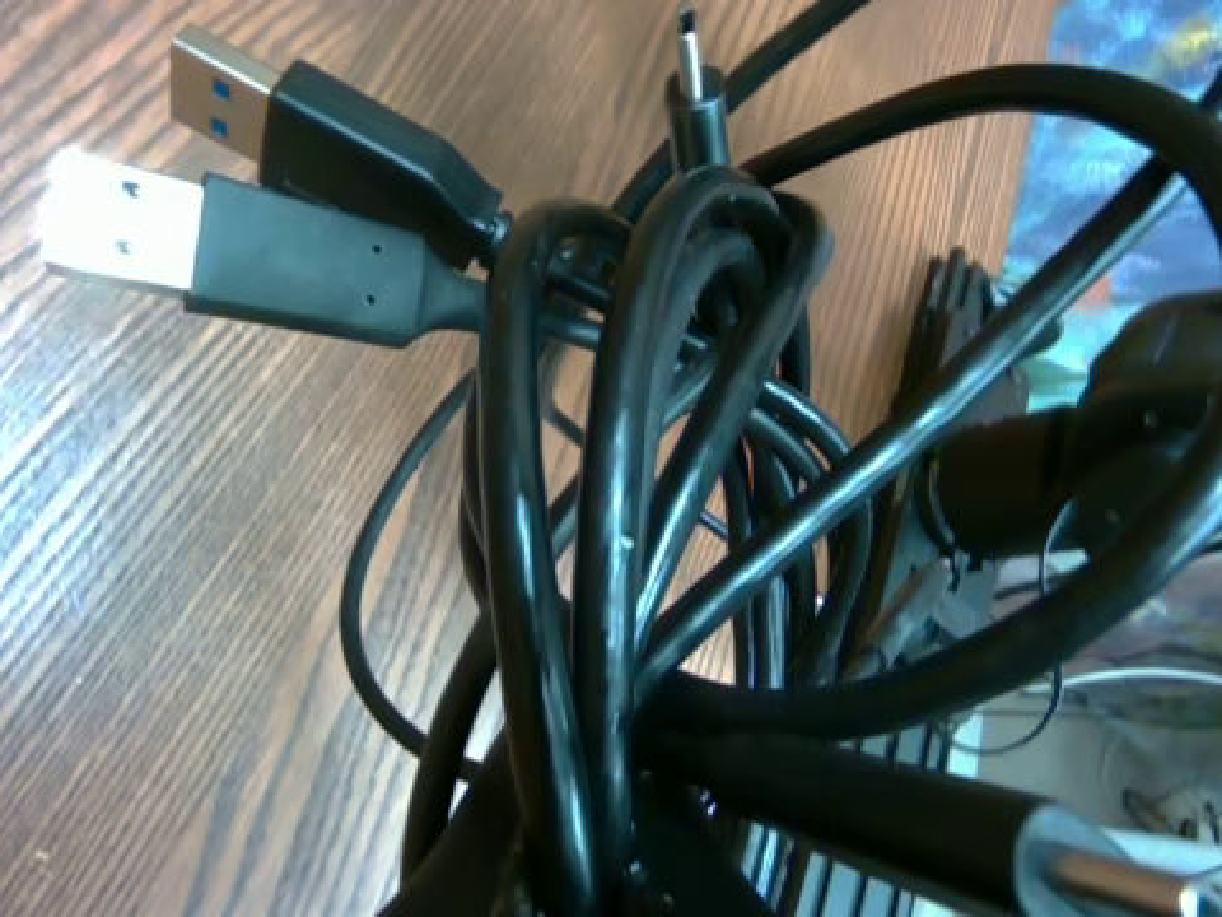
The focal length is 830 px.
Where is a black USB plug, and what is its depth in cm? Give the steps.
Pixel: (271, 258)
Edge pixels: (250, 320), (273, 194)
Size in the image = √((273 - 250)² + (320 - 194)²) = 128 px
Actual size ≈ 1.4 cm
Distance = focal length × actual size / size in the image = 830 × 1.4 / 128 = 9.1 cm
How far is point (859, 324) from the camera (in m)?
0.422
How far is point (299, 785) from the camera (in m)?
0.242
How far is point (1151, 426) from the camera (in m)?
0.275
